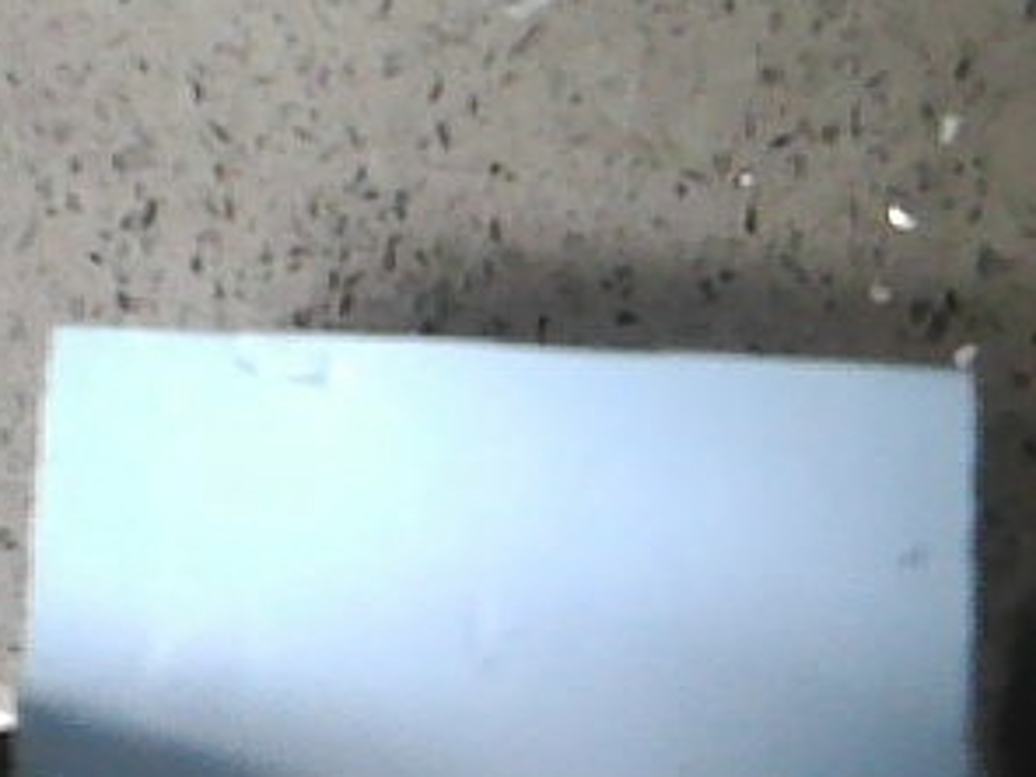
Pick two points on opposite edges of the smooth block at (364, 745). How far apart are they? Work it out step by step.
Real size ≈ 5.9 cm
Endpoints: (19, 745), (967, 745)
Size in the image = 967 - 19 = 948 px
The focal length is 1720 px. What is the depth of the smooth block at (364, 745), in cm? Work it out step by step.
Distance = focal length · real size / size in the image = 1720 · 5.9 / 948 = 10.7 cm
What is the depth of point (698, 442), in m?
0.11
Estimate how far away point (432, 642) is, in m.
0.11
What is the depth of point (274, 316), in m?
0.18
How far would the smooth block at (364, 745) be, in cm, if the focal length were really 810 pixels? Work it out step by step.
Distance = focal length · real size / size in the image = 810 · 5.9 / 948 = 5.0 cm
